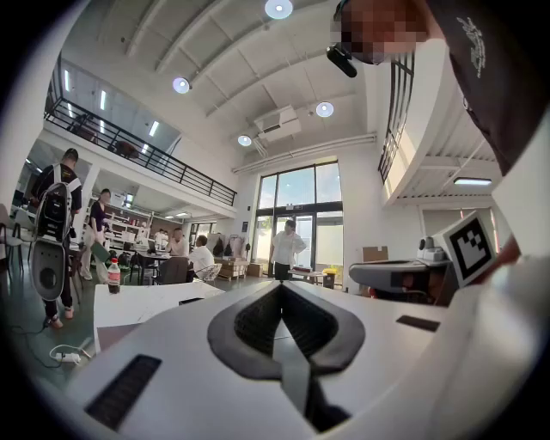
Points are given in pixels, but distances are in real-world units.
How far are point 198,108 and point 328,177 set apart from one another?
5565 millimetres

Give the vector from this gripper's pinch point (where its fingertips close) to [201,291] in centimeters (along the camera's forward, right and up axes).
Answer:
(55.6, -46.3, -38.8)

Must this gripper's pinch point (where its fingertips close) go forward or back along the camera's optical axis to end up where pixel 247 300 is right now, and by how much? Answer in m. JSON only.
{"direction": "back", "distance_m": 0.040}

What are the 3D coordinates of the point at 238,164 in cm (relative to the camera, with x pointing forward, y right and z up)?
(594.5, -185.6, 269.6)

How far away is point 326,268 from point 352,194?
2.446 metres

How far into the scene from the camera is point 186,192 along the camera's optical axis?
368.8 centimetres

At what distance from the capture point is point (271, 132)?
4.022 m

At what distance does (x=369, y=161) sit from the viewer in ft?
11.587

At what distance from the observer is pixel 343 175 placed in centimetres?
389.5

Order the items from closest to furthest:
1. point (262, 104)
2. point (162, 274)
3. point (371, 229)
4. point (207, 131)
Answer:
point (162, 274) → point (371, 229) → point (262, 104) → point (207, 131)

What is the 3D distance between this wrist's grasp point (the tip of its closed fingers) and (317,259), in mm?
4287

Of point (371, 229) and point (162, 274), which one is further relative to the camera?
point (371, 229)

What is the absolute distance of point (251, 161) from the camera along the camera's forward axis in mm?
5687

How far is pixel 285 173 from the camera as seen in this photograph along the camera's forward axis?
530.3 cm

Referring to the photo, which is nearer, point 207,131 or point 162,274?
point 162,274

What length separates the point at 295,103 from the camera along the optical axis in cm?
345.7

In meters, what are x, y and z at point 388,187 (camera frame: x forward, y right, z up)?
(2.516, 2.690, 0.765)

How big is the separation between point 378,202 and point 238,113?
564.4 cm

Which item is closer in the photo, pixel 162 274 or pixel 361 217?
pixel 162 274

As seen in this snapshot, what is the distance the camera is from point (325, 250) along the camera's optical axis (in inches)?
156.00

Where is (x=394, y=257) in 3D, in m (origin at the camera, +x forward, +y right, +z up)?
(2.658, 3.105, -1.005)

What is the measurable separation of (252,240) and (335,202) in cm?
334.9

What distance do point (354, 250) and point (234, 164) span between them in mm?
5965

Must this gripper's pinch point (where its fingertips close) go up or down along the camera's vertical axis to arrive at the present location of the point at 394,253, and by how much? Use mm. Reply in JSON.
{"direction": "down", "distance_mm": 861}

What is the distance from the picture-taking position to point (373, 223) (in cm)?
315.0

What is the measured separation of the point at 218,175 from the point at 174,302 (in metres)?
5.542

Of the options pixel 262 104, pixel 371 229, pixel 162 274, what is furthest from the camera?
pixel 262 104
